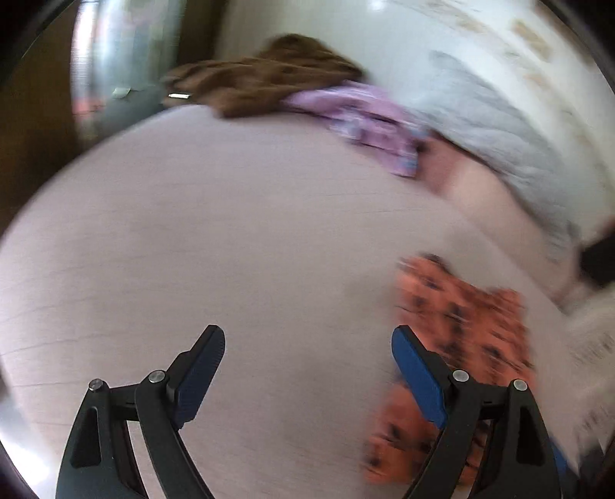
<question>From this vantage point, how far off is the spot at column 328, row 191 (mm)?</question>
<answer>Around 323 mm.</answer>
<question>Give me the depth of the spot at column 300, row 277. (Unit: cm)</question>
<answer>Around 22.2 cm.</answer>
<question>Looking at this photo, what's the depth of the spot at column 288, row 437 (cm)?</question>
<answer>Around 13.4 cm.</answer>
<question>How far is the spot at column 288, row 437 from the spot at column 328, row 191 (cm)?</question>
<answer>Around 29.8 cm.</answer>
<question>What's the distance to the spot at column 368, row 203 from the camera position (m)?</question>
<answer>Around 0.340 m.</answer>
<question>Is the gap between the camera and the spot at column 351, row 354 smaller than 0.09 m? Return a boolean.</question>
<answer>False</answer>
